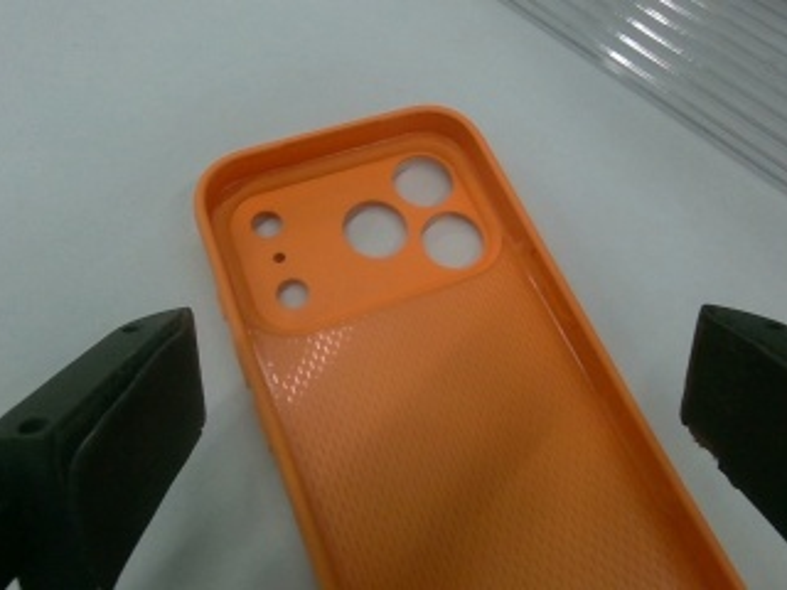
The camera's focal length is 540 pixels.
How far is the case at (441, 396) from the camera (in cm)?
12.2
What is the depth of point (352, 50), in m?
0.17
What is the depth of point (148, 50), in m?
0.16
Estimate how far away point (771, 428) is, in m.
0.07
